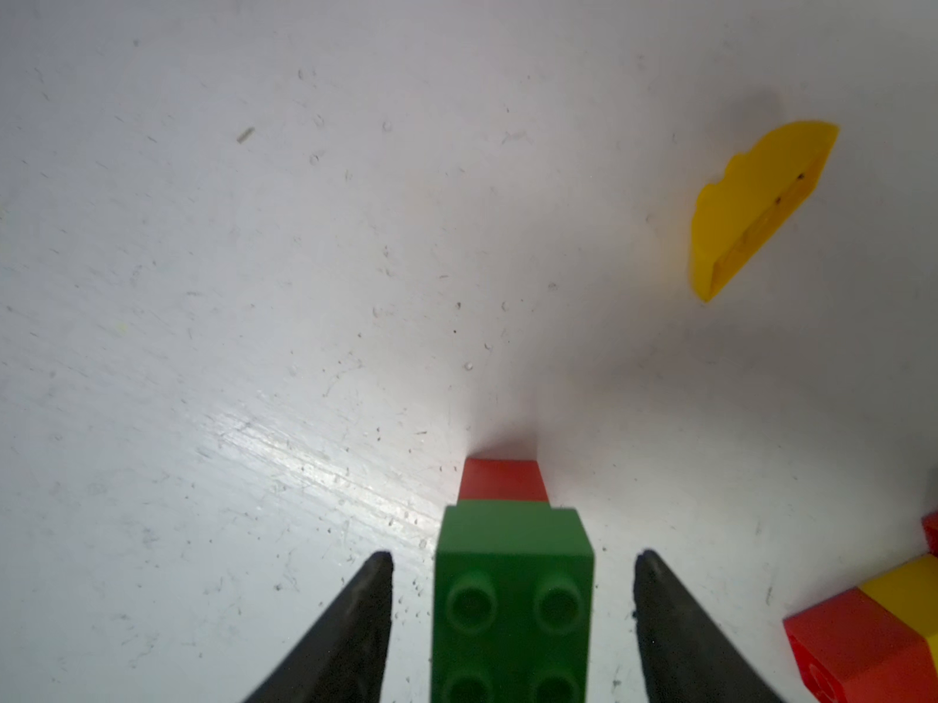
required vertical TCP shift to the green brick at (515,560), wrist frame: Up 2 cm.
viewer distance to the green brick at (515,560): 8 cm.
